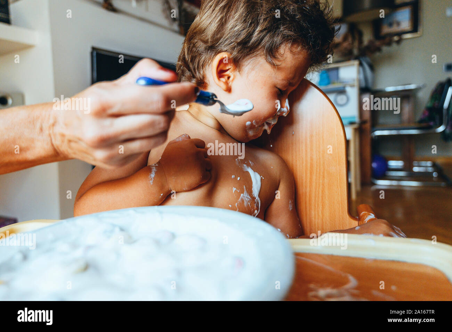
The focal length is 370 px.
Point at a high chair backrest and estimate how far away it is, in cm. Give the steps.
Location: (314, 159)
Edges: (299, 84), (329, 229)
Apparent size = √((329 - 299)² + (229 - 84)²) = 148 px
True size ≈ 20.8 cm
Depth = focal length · true size / apparent size = 370 · 20.8 / 148 = 52.0 cm
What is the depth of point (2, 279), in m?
0.23
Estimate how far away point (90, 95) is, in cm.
27.2
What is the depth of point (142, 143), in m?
0.30
